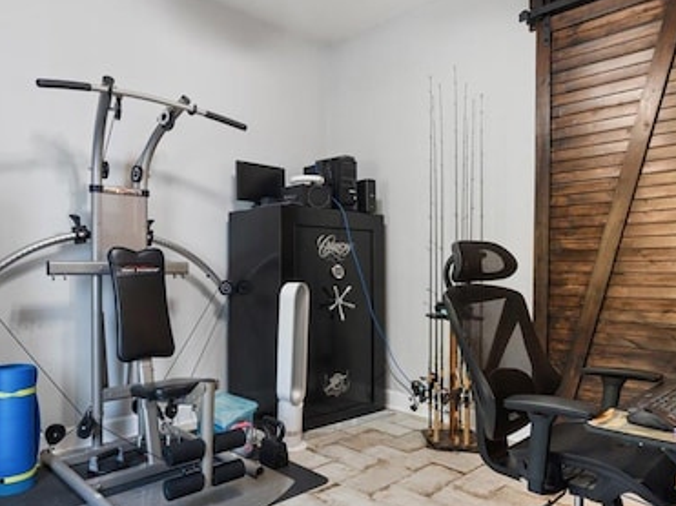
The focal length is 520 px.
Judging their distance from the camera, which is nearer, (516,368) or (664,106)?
(516,368)

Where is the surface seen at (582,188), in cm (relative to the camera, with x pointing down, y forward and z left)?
(-37, 311, -139)

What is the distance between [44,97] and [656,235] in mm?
3465

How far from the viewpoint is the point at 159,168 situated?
11.3 feet

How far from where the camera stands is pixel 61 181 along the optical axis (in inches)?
118

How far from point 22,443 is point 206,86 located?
2.56 m

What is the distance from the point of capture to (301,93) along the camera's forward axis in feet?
14.4

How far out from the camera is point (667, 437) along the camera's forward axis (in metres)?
1.14

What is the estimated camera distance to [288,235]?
339 centimetres

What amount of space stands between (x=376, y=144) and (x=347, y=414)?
82.2 inches

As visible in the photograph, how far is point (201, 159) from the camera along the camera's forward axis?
3675 millimetres

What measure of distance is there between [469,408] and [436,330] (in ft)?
2.07

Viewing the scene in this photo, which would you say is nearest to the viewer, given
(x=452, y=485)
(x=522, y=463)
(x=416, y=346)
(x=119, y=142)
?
(x=522, y=463)

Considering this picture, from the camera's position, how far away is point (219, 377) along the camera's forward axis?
372 centimetres

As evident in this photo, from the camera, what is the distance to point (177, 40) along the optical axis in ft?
11.7

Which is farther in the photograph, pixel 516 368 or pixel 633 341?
pixel 633 341

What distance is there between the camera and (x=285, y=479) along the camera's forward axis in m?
2.65

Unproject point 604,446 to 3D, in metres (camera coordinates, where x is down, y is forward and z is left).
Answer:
(0.63, 1.74, -0.85)

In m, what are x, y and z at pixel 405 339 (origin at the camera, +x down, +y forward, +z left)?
(0.65, 3.95, -0.49)

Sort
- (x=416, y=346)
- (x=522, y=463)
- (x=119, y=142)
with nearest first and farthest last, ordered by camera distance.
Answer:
(x=522, y=463) → (x=119, y=142) → (x=416, y=346)

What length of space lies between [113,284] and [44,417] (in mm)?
1009

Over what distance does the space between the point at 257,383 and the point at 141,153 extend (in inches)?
66.2

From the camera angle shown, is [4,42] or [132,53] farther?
[132,53]
